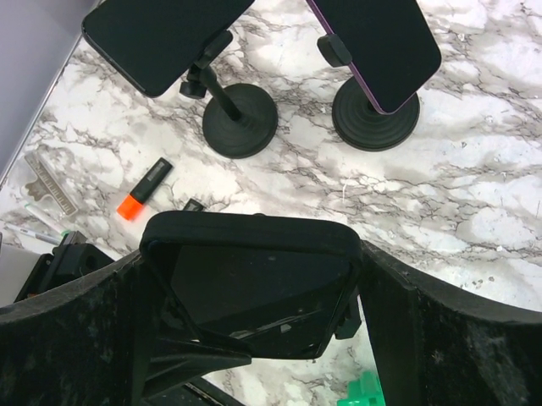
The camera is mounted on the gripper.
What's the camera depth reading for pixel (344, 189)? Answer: about 439 mm
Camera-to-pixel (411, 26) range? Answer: about 256 mm
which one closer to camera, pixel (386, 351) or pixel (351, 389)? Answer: pixel (386, 351)
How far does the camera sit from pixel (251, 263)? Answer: about 113 mm
